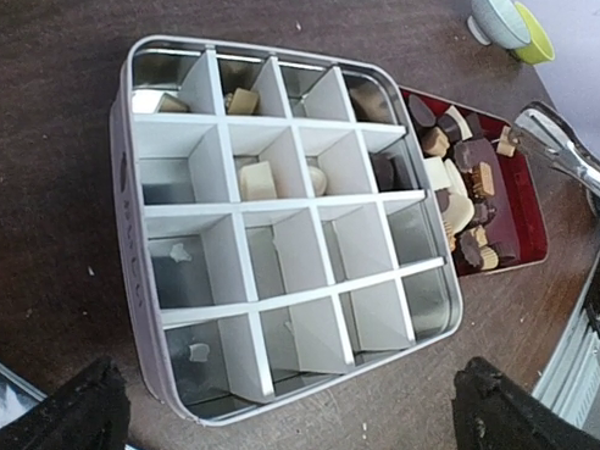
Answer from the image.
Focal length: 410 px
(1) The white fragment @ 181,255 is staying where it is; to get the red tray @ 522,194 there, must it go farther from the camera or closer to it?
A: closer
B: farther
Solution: A
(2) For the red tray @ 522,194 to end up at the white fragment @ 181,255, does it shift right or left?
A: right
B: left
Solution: B
